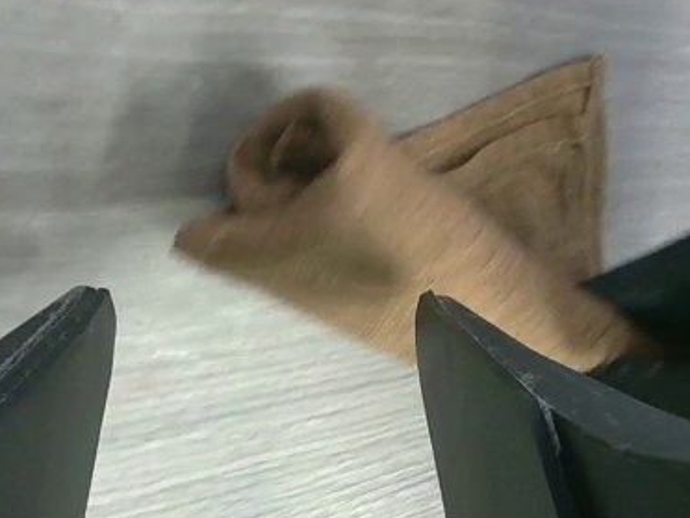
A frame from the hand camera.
[request] I want to know how far pixel (134,106) is from the camera.
[reply] Roughly 6.4 in.
[request] I want to know how far pixel (505,210) is from the camera.
[reply] Roughly 9.7 in.
[request] I want to know how far pixel (466,234) is from the camera.
[reply] Roughly 7.0 in.
[request] I want to know how far pixel (485,184) is from the camera.
[reply] Roughly 9.4 in.
[request] I want to know how far pixel (663,123) is from the camera.
[reply] Roughly 11.6 in.
[request] I want to know how far pixel (364,362) is from the camera.
[reply] Roughly 9.1 in.
[request] What's the depth to pixel (509,466)?
[reply] Roughly 3.8 in.
